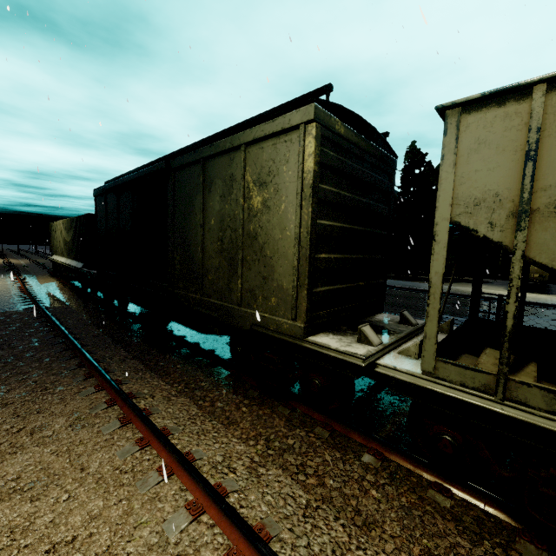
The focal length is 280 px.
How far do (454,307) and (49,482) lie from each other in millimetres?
18757

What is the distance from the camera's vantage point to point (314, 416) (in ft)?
15.2

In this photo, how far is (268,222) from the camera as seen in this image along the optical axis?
4.64m

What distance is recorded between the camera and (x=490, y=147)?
8.64 feet

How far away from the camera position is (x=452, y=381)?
295 centimetres

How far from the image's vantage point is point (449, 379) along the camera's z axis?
296 cm

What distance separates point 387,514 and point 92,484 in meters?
3.38

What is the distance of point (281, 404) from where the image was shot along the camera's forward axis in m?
5.07

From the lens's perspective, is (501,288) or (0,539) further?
(501,288)

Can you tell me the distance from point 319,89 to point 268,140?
3.42 ft

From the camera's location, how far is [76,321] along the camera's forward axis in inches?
388

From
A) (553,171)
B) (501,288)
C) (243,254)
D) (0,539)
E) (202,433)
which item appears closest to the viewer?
(553,171)

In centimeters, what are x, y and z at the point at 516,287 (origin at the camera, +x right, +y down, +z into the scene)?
(216, 8, 252)

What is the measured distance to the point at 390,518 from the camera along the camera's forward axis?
119 inches

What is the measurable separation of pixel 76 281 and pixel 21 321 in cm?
1136

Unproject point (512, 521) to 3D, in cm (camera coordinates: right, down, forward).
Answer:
(247, 256, 292)

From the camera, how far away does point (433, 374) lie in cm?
306

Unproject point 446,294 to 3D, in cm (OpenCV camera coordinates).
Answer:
(223, 22, 367)

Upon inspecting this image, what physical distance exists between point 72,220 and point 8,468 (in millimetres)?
15597

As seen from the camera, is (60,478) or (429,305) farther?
(60,478)

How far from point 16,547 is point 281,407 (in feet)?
11.2

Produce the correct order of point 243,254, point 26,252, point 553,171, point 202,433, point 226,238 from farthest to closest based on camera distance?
point 26,252
point 226,238
point 243,254
point 202,433
point 553,171

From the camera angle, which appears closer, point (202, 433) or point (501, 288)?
point (202, 433)
